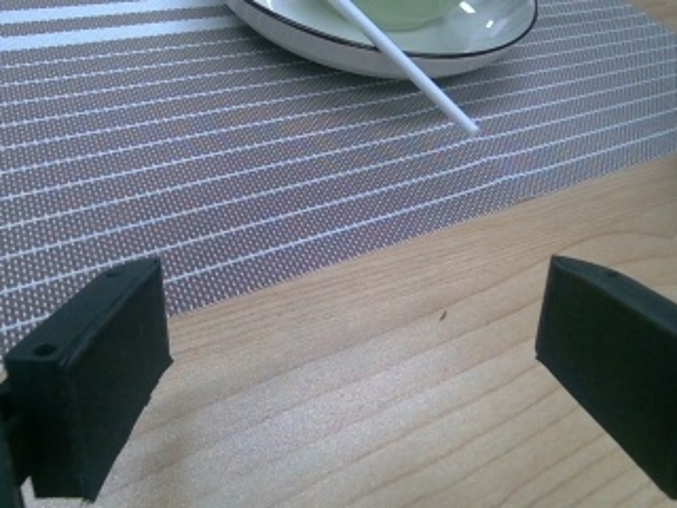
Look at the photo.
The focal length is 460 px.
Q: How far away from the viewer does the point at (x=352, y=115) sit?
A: 8.4 inches.
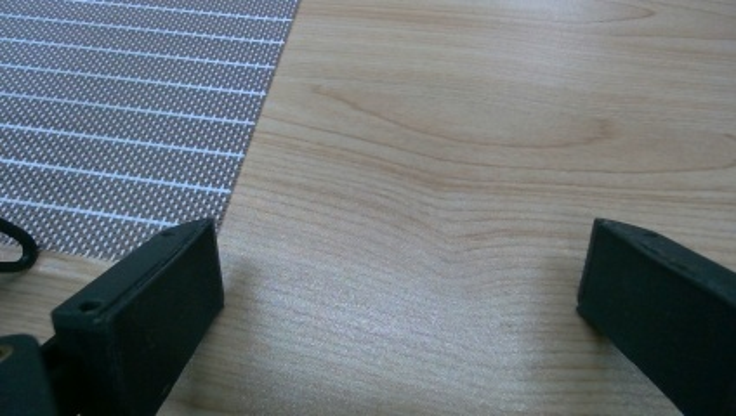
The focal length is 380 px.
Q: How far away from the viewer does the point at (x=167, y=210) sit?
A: 4.3 inches.
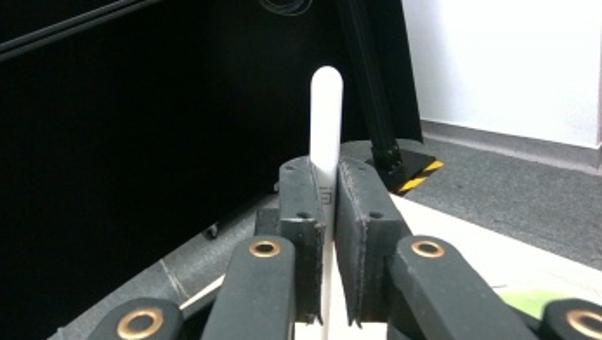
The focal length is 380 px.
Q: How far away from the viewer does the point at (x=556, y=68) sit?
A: 51.1 inches.
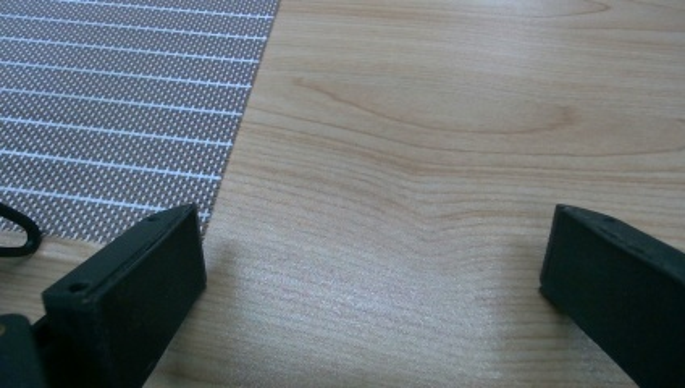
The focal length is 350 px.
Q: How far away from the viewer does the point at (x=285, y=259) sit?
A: 3.9 inches.
